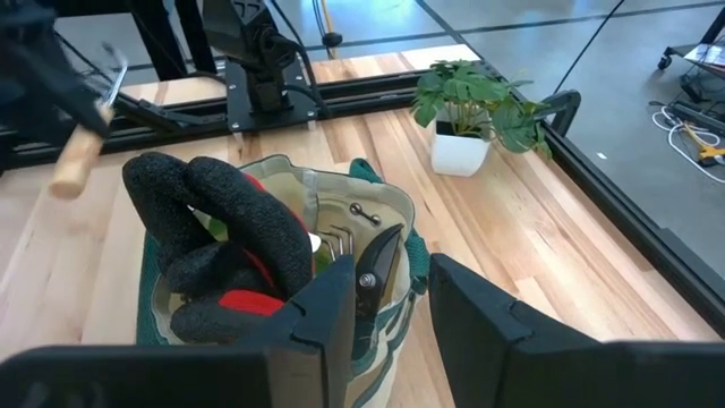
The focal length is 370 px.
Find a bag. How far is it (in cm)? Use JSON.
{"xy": [318, 193], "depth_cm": 28.4}
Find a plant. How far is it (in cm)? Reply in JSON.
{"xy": [459, 92], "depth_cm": 38.0}
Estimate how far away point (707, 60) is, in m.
2.099
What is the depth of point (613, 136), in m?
1.919
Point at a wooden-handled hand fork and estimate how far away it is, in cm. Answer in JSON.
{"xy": [82, 151], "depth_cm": 23.0}
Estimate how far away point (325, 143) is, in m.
0.519
